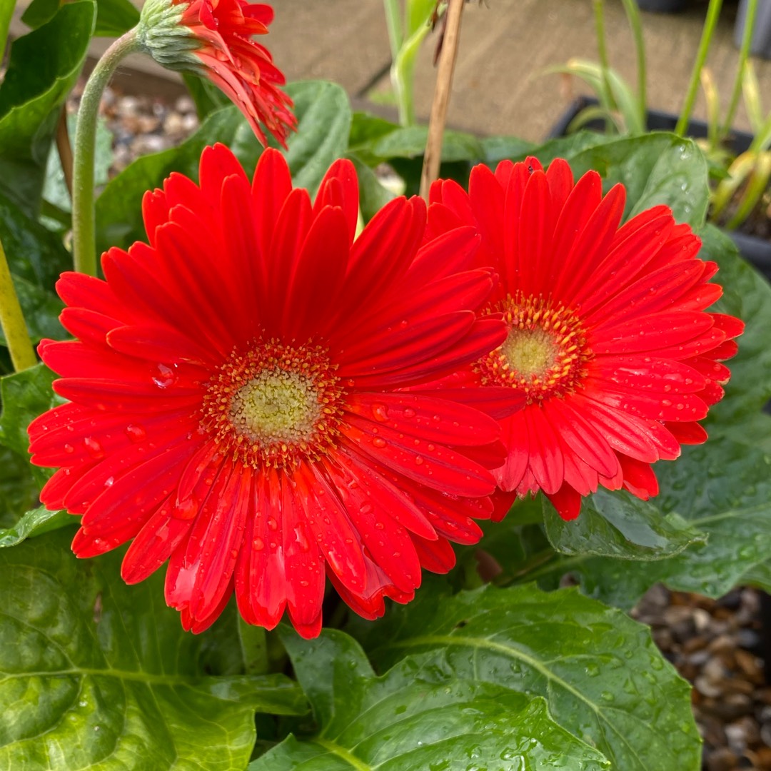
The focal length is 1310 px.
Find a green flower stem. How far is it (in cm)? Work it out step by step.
Location: (86, 154)
Edge pixels: (75, 268), (130, 29)
Apparent size = sqrt((130 - 75)^2 + (268 - 29)^2) = 245 px
Physical size ≈ 5.1 cm
Depth = focal length * physical size / apparent size = 1310 * 5.1 / 245 = 27.3 cm
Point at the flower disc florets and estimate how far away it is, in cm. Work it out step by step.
Location: (273, 405)
Edge pixels: (201, 423), (340, 387)
Apparent size = sqrt((340 - 201)^2 + (423 - 387)^2) = 144 px
Physical size ≈ 3.0 cm
Depth = focal length * physical size / apparent size = 1310 * 3.0 / 144 = 27.3 cm
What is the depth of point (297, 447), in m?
0.274
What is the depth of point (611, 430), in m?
0.263
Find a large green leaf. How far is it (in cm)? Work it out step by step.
Location: (641, 170)
Edge pixels: (534, 148), (709, 190)
Apparent size = sqrt((709 - 534)^2 + (190 - 148)^2) = 180 px
Physical size ≈ 4.6 cm
Depth = focal length * physical size / apparent size = 1310 * 4.6 / 180 = 33.5 cm
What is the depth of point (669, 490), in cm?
34.9
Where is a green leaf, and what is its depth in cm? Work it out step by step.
Location: (240, 136)
Edge pixels: (96, 210), (348, 108)
Apparent size = sqrt((348 - 96)^2 + (210 - 108)^2) = 272 px
Physical size ≈ 7.2 cm
Depth = focal length * physical size / apparent size = 1310 * 7.2 / 272 = 34.7 cm
